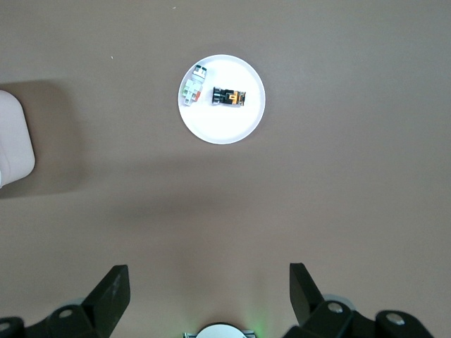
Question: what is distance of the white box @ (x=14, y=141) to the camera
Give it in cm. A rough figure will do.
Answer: Around 55 cm.

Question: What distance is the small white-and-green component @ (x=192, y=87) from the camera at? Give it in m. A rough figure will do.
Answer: Close to 0.55 m.

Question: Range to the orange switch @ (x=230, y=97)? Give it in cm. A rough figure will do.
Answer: Approximately 57 cm.

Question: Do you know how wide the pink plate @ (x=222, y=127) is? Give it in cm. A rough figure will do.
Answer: 19 cm or so.

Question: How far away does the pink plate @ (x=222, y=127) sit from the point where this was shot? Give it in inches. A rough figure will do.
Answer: Roughly 24 in from the viewpoint.

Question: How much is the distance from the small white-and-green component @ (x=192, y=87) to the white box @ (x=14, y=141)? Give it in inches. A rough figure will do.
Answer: My estimate is 15 in.

